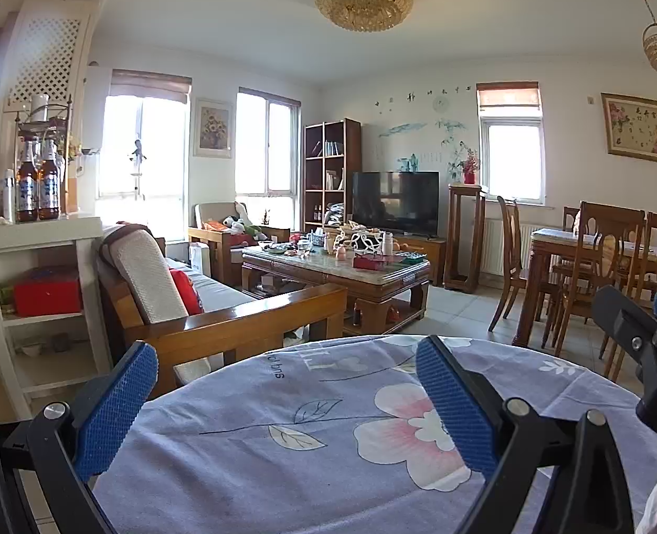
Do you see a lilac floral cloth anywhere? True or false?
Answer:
true
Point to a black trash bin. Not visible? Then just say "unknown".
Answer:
unknown
